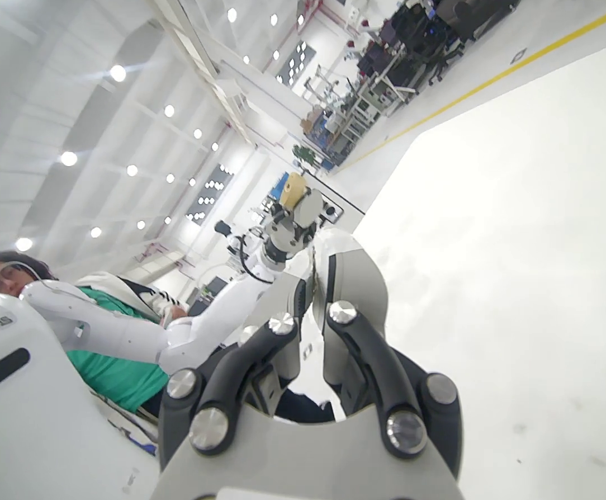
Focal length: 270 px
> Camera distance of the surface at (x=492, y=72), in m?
2.372m
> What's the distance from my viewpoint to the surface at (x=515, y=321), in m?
0.228m
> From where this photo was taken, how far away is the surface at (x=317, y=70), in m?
6.274m
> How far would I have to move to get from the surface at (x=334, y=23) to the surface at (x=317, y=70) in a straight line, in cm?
116.8cm
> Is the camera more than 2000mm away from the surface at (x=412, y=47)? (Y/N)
Y
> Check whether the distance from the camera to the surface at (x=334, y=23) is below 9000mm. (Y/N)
Y
